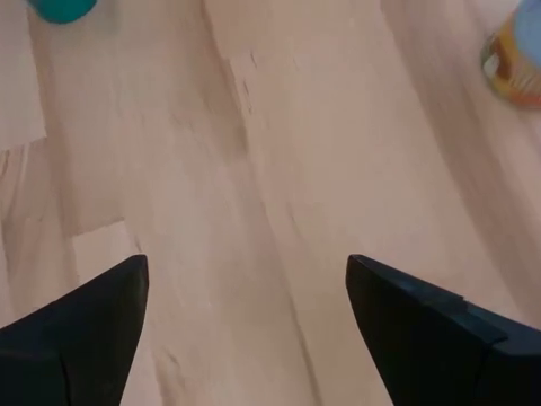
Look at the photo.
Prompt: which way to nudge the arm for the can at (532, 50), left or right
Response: From the hand's current position, the can at (532, 50) is to the right.

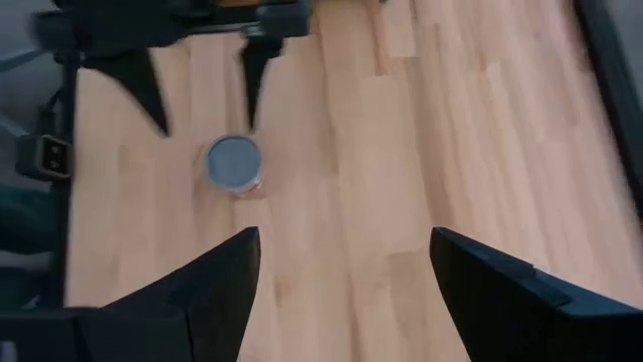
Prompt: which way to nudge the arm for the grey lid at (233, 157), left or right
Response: From the hand's current position, the grey lid at (233, 157) is to the left.

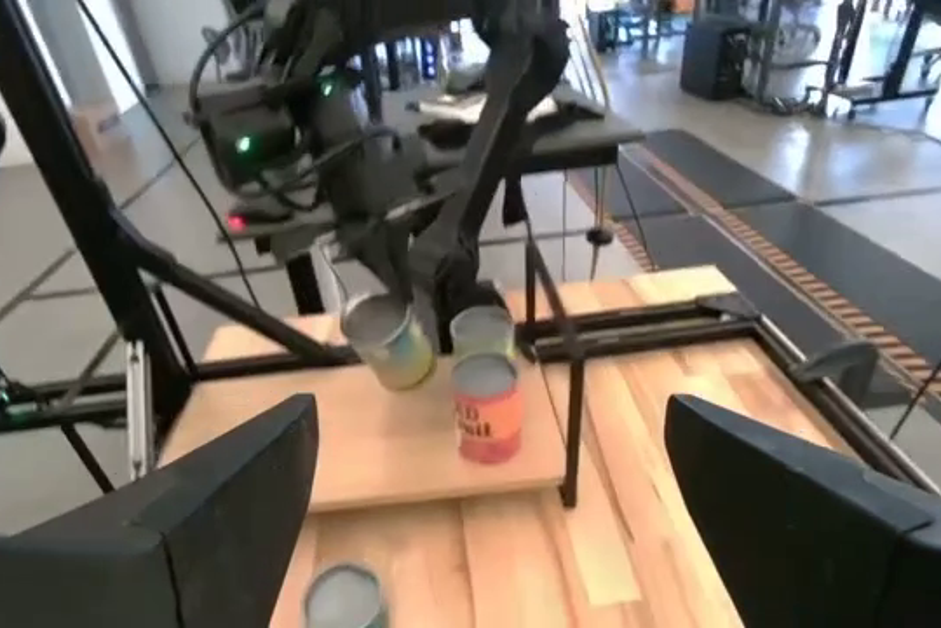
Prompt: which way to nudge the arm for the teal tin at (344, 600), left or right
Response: From the hand's current position, the teal tin at (344, 600) is to the left.

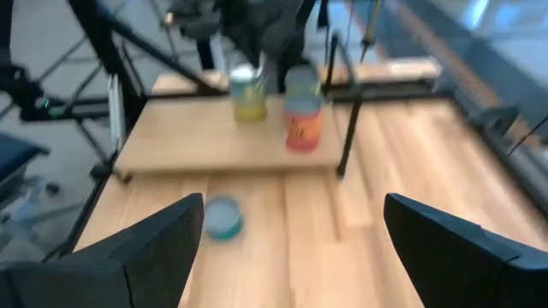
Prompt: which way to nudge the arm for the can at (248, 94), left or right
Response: From the hand's current position, the can at (248, 94) is to the left.

